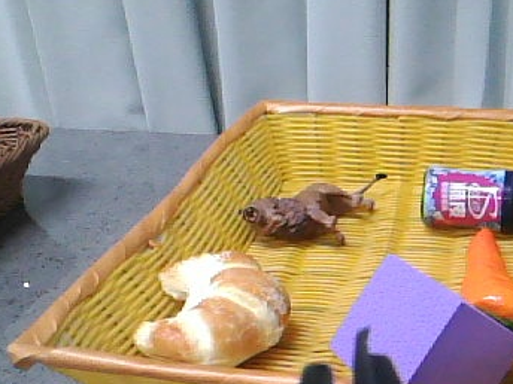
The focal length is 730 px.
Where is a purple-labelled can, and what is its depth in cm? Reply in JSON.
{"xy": [474, 195], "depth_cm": 55.2}
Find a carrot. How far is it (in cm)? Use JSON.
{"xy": [492, 276], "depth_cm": 44.7}
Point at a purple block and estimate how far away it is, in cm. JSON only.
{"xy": [430, 328], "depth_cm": 34.2}
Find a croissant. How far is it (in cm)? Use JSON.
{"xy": [218, 308], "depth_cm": 40.7}
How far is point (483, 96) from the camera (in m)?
0.774
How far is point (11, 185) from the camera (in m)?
0.633
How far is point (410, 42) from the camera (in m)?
0.747
